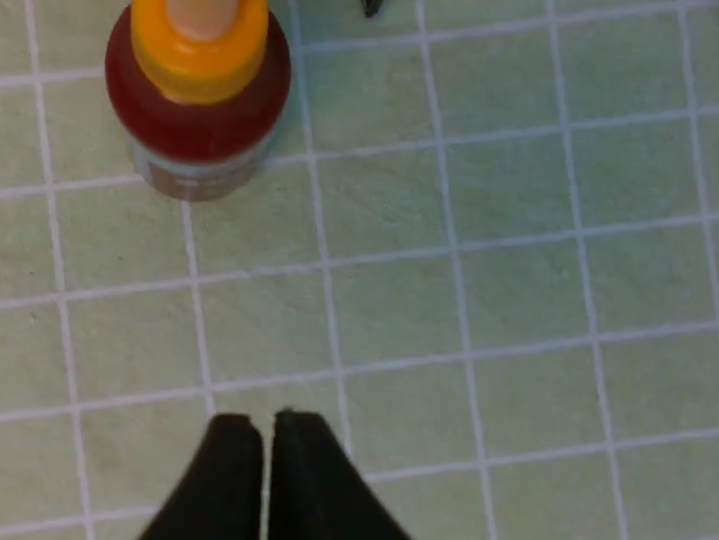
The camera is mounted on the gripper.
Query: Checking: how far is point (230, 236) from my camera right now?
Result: Roughly 13.4 inches.
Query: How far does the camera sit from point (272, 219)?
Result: Roughly 13.5 inches.
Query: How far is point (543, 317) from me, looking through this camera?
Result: Roughly 14.1 inches.
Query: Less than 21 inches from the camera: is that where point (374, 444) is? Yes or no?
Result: Yes.
